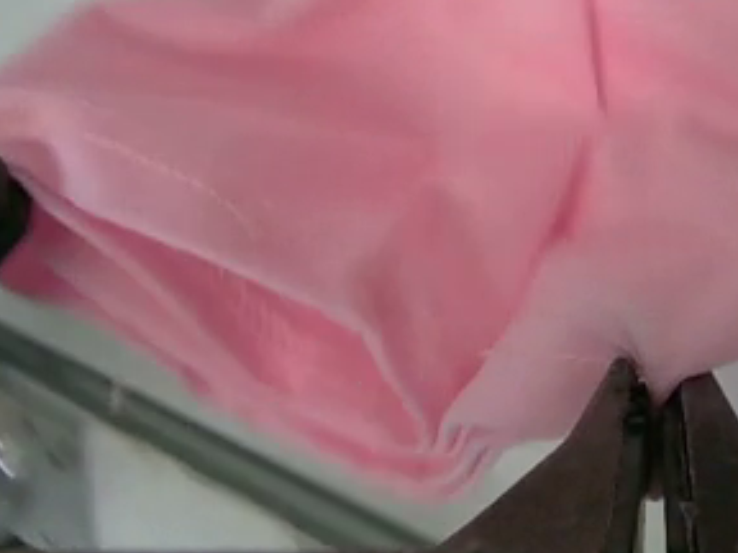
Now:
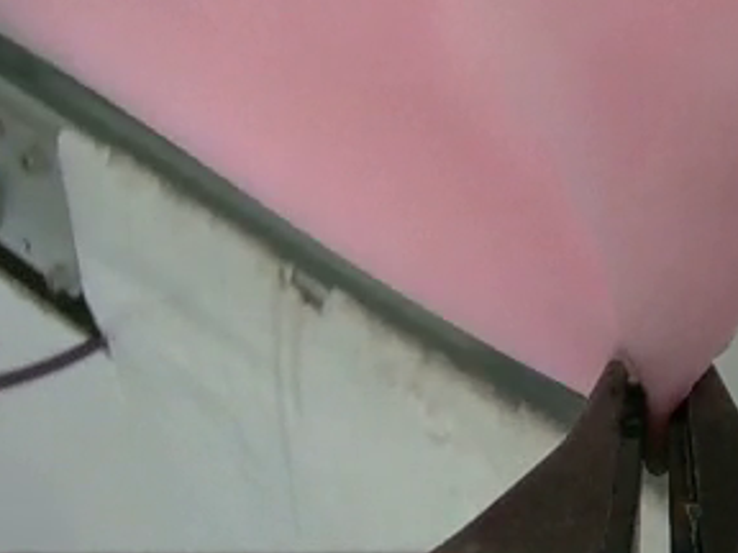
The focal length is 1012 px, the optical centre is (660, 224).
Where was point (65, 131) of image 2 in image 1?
[90, 424]
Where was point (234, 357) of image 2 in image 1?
out of view
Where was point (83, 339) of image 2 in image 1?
out of view
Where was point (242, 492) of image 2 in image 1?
out of view
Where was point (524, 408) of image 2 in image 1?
out of view
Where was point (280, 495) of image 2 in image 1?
out of view
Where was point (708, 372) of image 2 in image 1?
on the gripper
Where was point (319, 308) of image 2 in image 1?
out of view
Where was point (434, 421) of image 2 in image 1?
out of view
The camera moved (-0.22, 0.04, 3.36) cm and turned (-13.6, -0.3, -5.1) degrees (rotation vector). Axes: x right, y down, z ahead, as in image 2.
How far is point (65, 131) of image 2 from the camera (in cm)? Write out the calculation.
Same point in image 1: (90, 424)
Lens distortion: too large to triangulate
Depth ≈ 38.4 cm
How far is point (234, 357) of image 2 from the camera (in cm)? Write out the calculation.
Same point in image 1: out of view, so can't triangulate
Depth ≈ 38.4 cm
